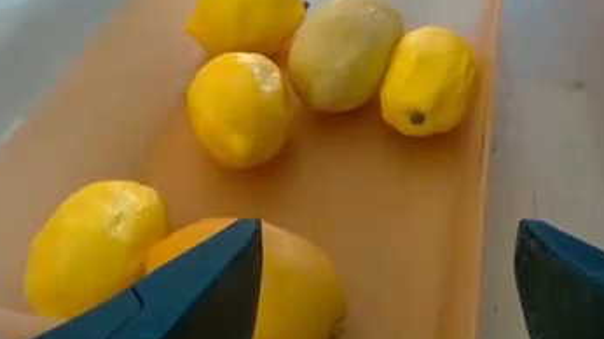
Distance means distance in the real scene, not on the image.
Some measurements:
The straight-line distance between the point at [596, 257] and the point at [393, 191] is 19.1cm.
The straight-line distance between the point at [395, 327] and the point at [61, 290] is 12.7cm.
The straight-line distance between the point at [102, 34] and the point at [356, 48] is 12.7cm.
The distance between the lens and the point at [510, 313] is 23.1cm.
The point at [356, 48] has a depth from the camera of 28.2cm.
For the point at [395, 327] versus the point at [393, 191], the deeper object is the point at [393, 191].
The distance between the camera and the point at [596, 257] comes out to 8.5cm.
